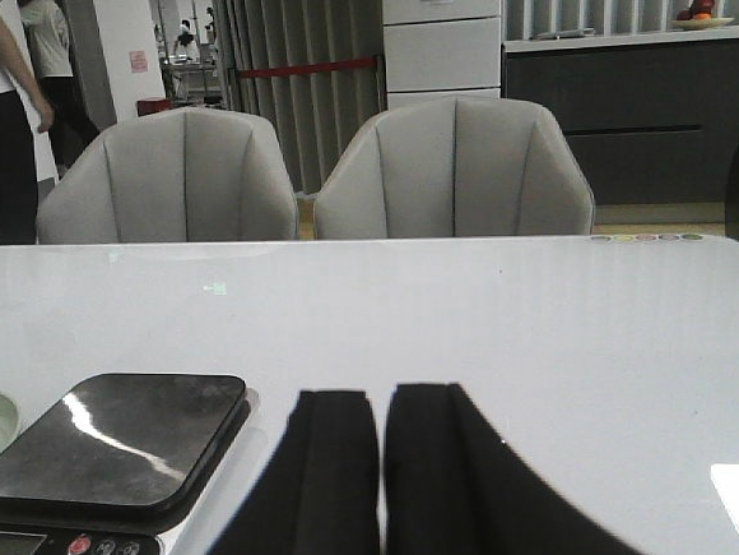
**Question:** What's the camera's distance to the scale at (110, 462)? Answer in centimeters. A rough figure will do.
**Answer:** 39 cm

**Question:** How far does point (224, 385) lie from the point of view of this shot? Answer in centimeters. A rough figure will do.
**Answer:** 47 cm

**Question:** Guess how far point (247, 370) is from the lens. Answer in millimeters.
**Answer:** 566 mm

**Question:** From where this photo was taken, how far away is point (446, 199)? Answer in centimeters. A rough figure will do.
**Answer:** 118 cm

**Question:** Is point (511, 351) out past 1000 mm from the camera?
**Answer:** no

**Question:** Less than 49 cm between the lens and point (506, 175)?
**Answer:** no

